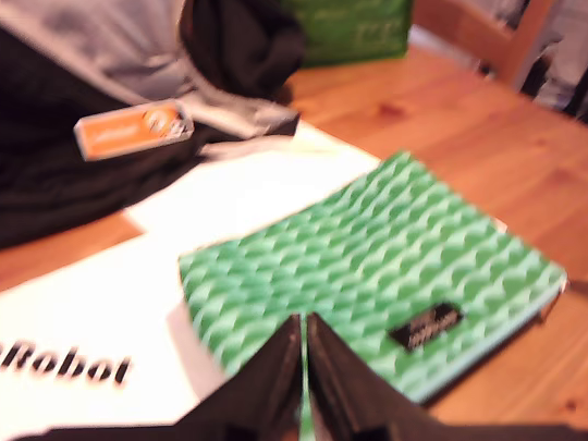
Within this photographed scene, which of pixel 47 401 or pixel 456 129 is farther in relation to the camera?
pixel 456 129

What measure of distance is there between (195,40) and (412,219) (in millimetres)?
292

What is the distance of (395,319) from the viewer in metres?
0.287

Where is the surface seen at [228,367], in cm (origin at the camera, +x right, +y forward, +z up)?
(-3.4, 25.1, -7.5)

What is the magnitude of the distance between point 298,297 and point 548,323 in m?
0.176

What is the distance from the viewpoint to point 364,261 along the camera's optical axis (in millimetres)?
328

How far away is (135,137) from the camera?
45.8 centimetres

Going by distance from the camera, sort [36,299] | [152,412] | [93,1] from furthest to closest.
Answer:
[93,1], [36,299], [152,412]

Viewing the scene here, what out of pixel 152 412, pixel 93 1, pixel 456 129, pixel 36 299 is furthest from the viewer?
pixel 456 129

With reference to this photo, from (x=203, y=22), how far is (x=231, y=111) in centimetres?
9.5

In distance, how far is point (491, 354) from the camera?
31.7 cm

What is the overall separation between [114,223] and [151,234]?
0.033 meters

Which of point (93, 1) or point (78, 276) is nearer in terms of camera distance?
point (78, 276)

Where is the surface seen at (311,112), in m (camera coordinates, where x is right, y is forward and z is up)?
(0.019, 0.527, 0.115)

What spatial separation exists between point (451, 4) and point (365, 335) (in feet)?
1.998

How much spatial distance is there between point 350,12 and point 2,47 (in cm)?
35.9

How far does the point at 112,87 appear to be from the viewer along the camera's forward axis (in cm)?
45.7

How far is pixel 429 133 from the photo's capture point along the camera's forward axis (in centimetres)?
50.6

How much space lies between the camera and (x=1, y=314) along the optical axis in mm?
318

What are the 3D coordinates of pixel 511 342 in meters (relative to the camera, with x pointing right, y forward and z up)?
(0.142, 0.325, -0.080)

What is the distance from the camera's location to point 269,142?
46.9cm

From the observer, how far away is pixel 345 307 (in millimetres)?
291

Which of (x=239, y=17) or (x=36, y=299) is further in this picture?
(x=239, y=17)
